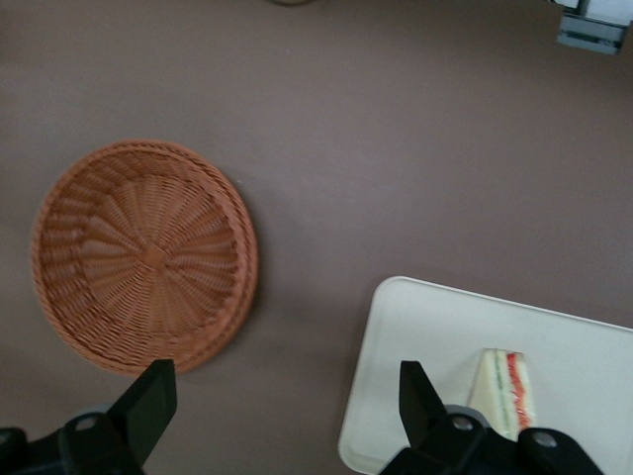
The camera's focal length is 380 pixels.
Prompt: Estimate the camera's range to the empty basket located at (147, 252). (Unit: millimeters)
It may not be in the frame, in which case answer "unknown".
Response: It's roughly 515 millimeters from the lens.

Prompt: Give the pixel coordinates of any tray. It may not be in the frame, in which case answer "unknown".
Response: (553, 345)

